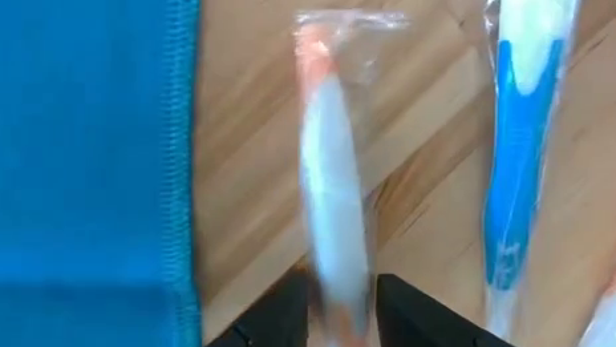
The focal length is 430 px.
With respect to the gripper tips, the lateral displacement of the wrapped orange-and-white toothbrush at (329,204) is 0.3 cm to the left.
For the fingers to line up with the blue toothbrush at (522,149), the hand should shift 4.1 cm to the right.
